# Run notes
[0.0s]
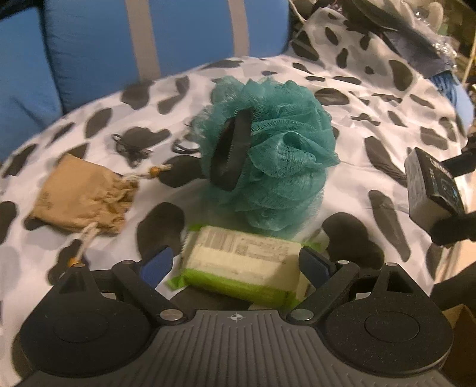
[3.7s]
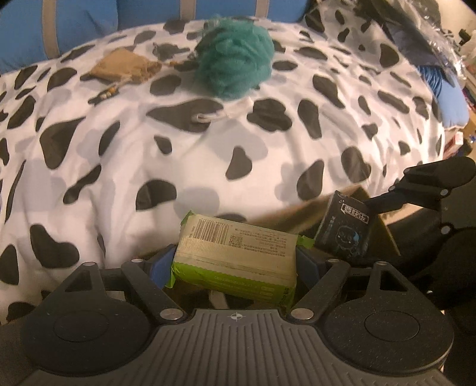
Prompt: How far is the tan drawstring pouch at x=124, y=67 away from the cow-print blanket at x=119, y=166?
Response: approx 8.8 in

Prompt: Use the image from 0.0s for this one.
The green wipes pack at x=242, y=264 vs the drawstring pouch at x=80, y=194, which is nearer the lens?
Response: The green wipes pack, by the look of it.

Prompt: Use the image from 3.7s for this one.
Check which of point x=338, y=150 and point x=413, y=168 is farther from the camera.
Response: Point x=338, y=150, it's more distant.

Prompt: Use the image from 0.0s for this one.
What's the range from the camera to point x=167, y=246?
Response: Around 5.1 in.

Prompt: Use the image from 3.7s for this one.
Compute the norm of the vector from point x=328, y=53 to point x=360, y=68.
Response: The distance is about 3.6 in.

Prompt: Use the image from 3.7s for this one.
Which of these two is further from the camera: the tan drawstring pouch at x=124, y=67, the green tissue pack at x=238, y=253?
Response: My answer is the tan drawstring pouch.

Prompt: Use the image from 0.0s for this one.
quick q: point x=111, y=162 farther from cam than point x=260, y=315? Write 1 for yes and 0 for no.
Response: 1

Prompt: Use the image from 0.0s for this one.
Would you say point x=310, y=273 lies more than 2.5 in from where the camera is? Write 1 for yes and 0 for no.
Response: 1

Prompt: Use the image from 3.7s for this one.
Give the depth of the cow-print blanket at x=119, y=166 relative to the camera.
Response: Looks like 8.4 in.

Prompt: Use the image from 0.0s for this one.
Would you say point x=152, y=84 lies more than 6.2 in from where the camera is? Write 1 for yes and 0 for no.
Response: 1

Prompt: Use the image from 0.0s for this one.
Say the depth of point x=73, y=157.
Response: It's 8.8 in away.

